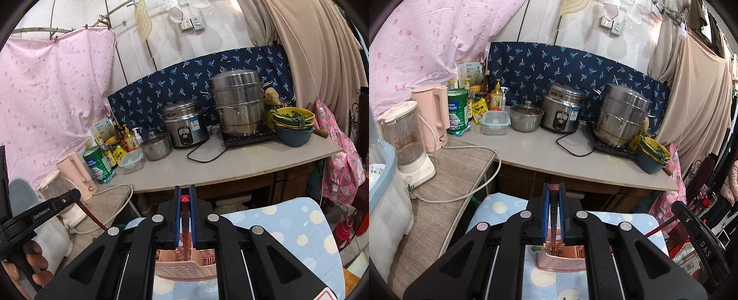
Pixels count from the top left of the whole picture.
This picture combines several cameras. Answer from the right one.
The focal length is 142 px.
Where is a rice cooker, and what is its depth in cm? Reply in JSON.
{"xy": [561, 112], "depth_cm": 73.1}
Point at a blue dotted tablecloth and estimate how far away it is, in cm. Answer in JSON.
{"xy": [498, 208], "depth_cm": 38.6}
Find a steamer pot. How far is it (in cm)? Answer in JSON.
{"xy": [620, 115], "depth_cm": 63.9}
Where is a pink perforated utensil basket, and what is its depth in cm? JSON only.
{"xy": [560, 265], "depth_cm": 22.3}
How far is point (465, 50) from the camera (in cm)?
56.2
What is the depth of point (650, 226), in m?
0.402
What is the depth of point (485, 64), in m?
0.852
